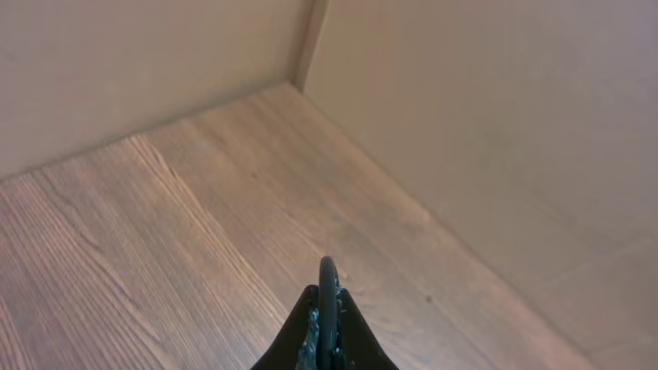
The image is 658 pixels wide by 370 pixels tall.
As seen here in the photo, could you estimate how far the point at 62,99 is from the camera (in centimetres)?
51.0

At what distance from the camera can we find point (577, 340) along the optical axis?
0.622 m

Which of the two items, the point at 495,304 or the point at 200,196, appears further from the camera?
the point at 495,304

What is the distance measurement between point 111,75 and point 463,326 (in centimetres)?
73.8

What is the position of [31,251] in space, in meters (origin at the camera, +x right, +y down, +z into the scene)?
(-0.432, 0.095, 0.478)

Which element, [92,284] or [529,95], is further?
[529,95]

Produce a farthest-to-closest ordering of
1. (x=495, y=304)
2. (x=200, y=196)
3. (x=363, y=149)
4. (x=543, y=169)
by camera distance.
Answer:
(x=363, y=149)
(x=495, y=304)
(x=200, y=196)
(x=543, y=169)

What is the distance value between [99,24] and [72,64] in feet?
0.239

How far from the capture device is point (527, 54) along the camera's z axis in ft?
1.588

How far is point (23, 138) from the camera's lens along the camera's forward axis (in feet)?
1.680

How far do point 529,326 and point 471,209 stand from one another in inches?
9.77

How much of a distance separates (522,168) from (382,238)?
27.8 cm

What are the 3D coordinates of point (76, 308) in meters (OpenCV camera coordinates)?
(-0.347, 0.168, 0.452)

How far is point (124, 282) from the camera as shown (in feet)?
1.601

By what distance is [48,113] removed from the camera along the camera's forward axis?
512 mm

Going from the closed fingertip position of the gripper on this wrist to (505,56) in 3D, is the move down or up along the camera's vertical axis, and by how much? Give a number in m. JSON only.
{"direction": "up", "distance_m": 0.232}

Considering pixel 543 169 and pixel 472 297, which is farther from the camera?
pixel 472 297

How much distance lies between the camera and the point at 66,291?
0.461m

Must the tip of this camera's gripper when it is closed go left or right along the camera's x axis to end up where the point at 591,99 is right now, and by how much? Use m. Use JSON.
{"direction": "right", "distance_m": 0.361}

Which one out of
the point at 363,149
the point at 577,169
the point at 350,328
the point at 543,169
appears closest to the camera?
the point at 350,328

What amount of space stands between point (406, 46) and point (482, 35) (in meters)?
0.138

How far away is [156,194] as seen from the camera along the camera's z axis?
1.911 ft

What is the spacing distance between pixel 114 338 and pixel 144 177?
10.70 inches

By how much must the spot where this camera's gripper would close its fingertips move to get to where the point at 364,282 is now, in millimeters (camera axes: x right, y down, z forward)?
(62, 138, 500)

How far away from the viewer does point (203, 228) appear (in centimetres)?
57.0

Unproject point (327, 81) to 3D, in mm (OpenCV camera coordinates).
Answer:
(-7, -245, 786)

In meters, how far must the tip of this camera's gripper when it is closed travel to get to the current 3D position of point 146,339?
0.472
